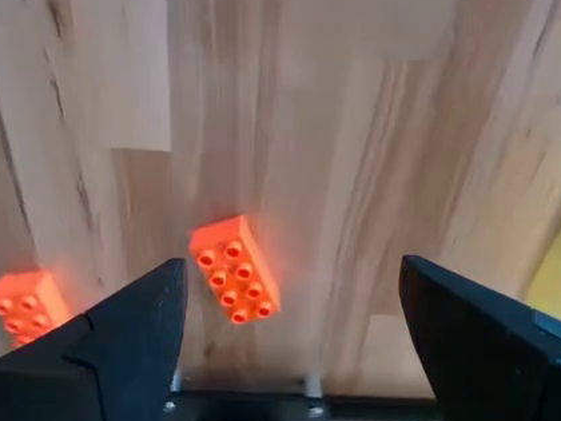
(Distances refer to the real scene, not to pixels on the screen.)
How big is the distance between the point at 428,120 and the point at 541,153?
7.0 centimetres

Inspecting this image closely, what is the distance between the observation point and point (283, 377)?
13.37 inches

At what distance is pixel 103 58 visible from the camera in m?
0.205

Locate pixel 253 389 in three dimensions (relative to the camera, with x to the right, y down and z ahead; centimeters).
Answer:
(-2.2, 14.2, 34.6)

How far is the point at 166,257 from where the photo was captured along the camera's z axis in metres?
0.272

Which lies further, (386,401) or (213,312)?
(386,401)

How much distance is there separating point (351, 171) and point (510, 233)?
112 mm

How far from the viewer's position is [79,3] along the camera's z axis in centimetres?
19.1

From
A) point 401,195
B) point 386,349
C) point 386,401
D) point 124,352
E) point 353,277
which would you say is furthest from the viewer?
point 386,401

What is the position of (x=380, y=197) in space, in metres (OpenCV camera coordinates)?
(0.058, -0.008, 0.256)

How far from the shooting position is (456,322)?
0.272 feet

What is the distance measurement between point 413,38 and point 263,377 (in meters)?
0.260

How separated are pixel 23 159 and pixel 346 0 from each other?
18.8 cm

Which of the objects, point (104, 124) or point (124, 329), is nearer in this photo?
point (124, 329)

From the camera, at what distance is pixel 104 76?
0.689 ft

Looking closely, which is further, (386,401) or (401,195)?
(386,401)

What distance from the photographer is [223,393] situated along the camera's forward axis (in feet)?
1.083

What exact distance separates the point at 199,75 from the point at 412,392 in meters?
0.293

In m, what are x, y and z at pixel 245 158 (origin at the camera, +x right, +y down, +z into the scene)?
(-0.020, -0.029, 0.238)

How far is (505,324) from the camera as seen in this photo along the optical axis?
7.2cm

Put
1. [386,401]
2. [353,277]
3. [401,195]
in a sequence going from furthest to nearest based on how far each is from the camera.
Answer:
[386,401], [353,277], [401,195]

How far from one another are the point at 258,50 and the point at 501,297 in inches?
6.46

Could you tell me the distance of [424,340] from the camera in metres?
0.097
